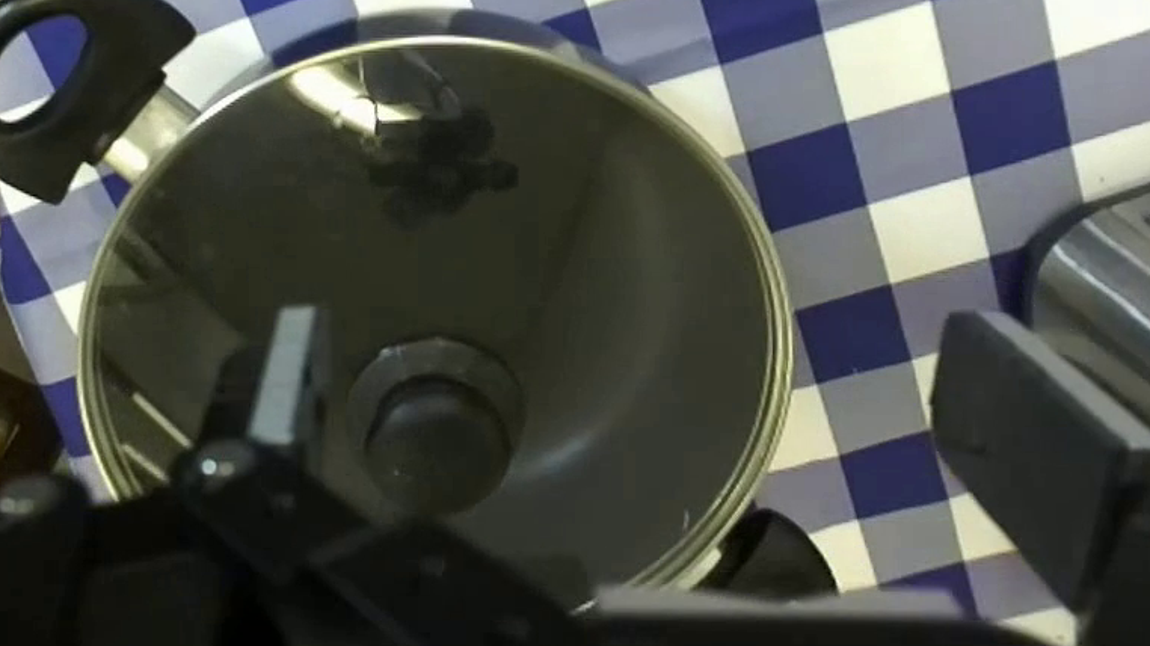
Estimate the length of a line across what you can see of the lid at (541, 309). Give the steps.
Physical size ~ 24.1 cm
Edges: (110, 231), (789, 355)
Apparent size = sqrt((789 - 110)**2 + (355 - 231)**2) = 690 px
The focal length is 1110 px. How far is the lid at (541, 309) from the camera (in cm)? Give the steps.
Distance from the camera = focal length * physical size / apparent size = 1110 * 24.1 / 690 = 38.8 cm
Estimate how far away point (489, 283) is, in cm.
38.9
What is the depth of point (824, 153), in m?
0.482
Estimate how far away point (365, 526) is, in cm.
9.9
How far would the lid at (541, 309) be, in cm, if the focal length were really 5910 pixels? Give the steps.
Distance from the camera = focal length * physical size / apparent size = 5910 * 24.1 / 690 = 206.4 cm
